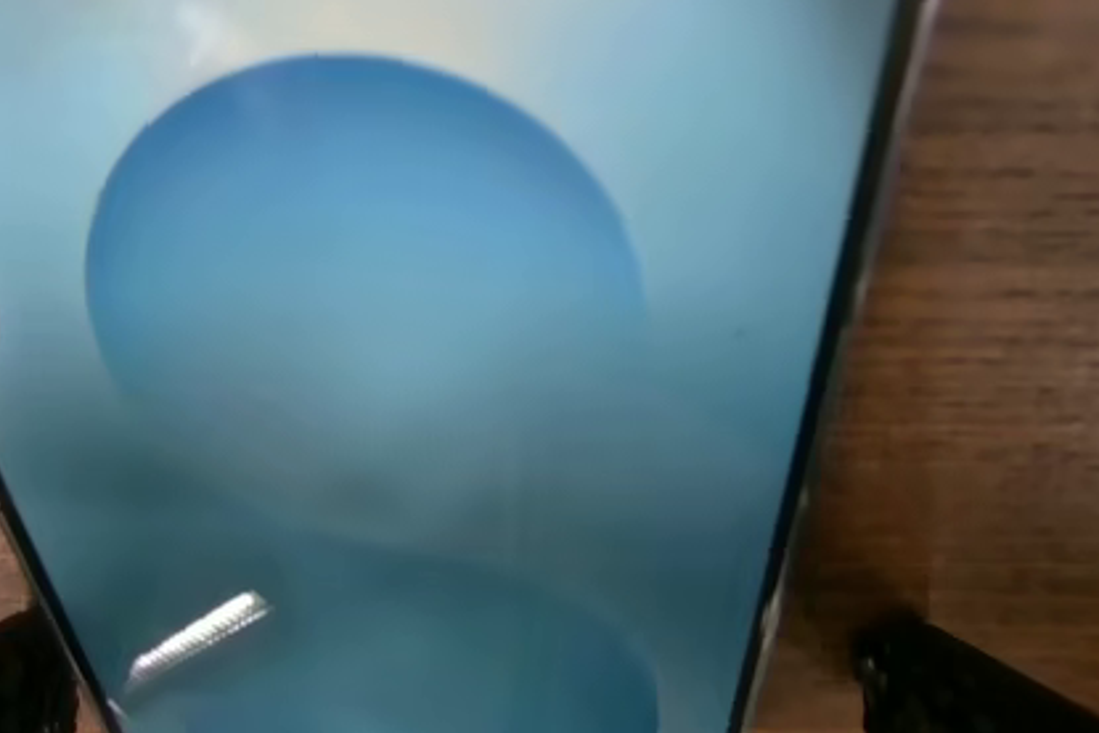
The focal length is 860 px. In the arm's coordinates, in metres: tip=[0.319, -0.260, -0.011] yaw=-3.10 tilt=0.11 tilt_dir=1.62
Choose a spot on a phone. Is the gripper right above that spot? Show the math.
Phone: at (361, 170)
Going straight down, the gripper lands at: (479, 658)
Error right in the picture ≈ -0.009 m
Error up in the picture ≈ 0.058 m
Picture right, in the arm's axes = (cos(yaw), sin(yaw)) = (cos(-3.10), sin(-3.10)) = (-0.999, -0.042)
Picture up, in the arm's axes = (-sin(yaw), cos(yaw)) = (0.042, -0.999)
Move = error right × picture right + error up × picture up = -0.009 × (-0.999, -0.042) + 0.058 × (0.042, -0.999) = (0.011, -0.058) m
New position = tip + move = (0.319, -0.260) + (0.011, -0.058) = (0.330, -0.318) m
Distance to move = √(0.011² + (-0.058)²) = 0.059 m
Lined up (within 0.02 m)? 0.059 ≥ 0.02, so no
